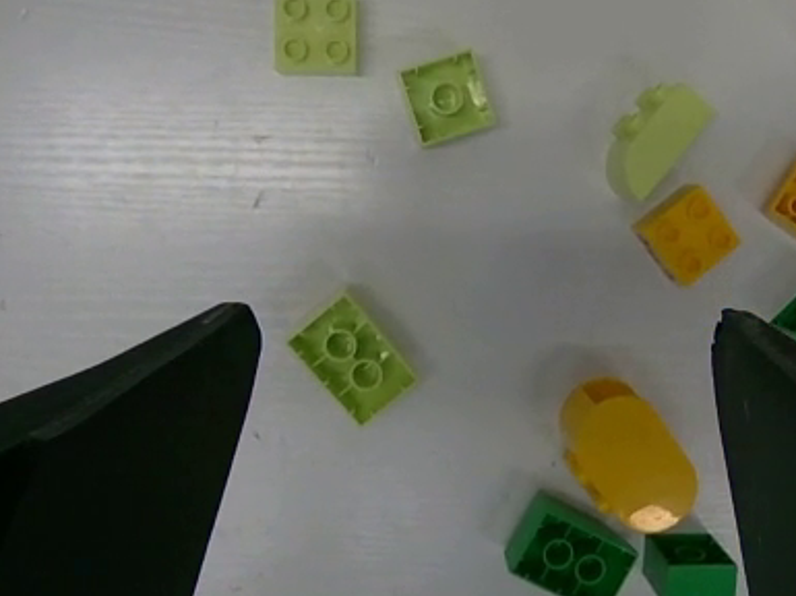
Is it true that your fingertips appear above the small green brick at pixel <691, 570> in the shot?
yes
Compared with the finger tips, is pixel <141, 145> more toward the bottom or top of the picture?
top
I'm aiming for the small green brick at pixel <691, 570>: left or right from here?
right
